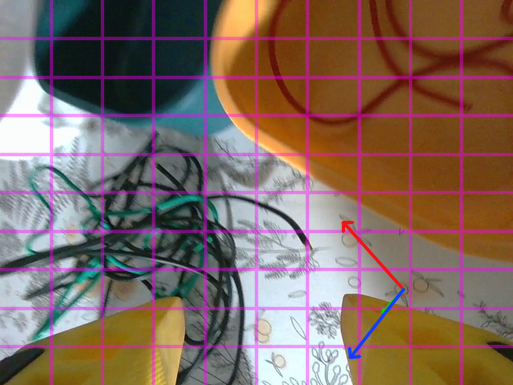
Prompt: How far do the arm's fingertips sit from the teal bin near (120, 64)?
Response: 247 millimeters.

